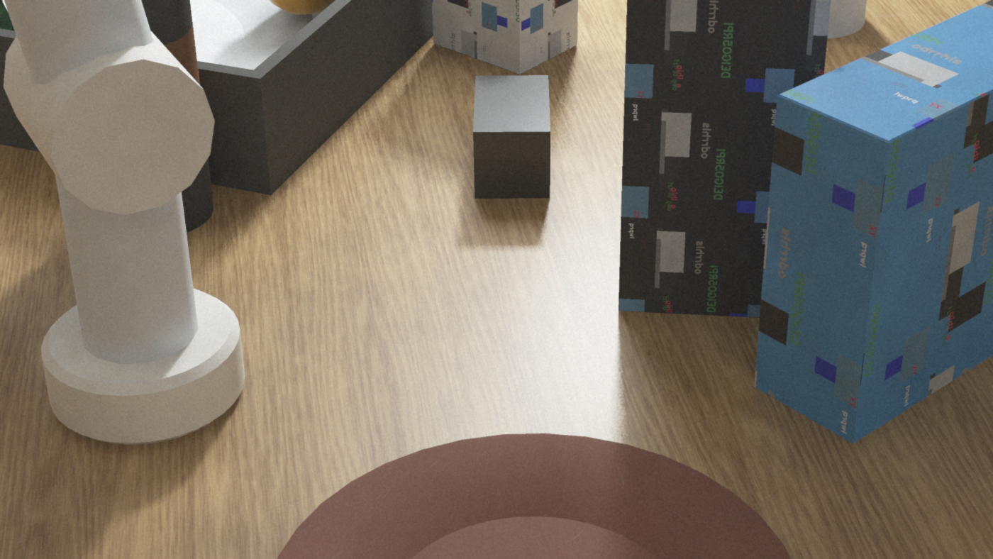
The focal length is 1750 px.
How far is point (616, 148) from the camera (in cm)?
106.5
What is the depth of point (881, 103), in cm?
75.8
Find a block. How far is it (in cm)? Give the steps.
Location: (511, 137)
Endpoints: (473, 136), (550, 136)
Apparent size = 550 − 473 = 77 px
Physical size ≈ 4.4 cm
Depth = focal length × physical size / apparent size = 1750 × 4.4 / 77 = 100.0 cm
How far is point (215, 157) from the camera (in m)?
1.02
